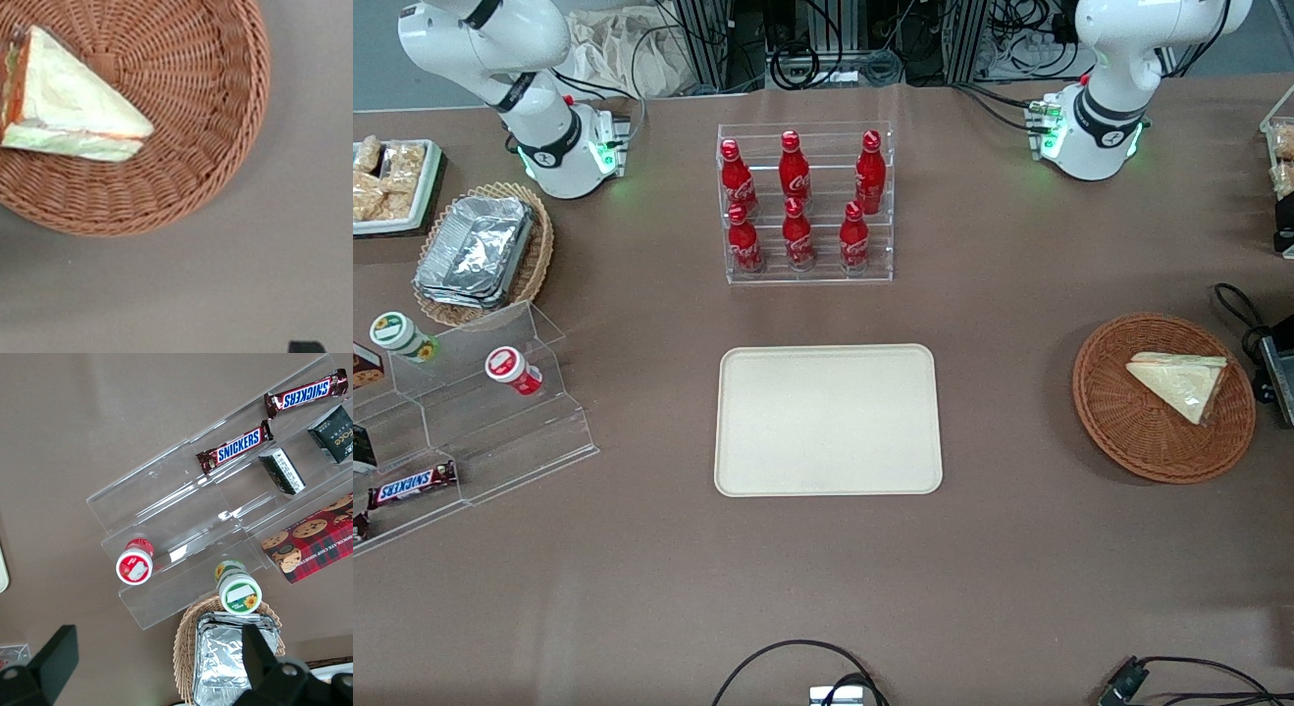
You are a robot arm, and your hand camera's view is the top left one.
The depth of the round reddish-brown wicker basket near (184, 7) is 588 millimetres.
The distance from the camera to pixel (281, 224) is 671 millimetres.
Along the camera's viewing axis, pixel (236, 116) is 590 millimetres out.
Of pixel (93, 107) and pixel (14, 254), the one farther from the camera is pixel (14, 254).
